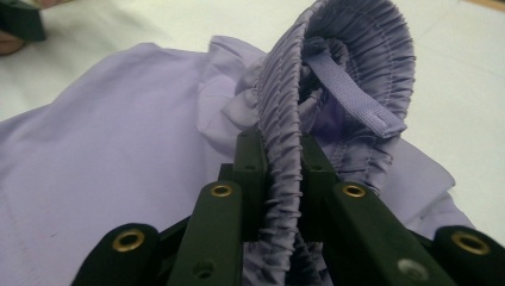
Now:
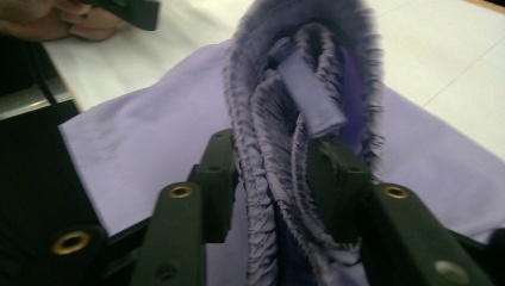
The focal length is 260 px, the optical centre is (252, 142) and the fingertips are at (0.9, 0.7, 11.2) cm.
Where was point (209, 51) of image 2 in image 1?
[116, 59]
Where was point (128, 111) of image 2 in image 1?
[21, 134]
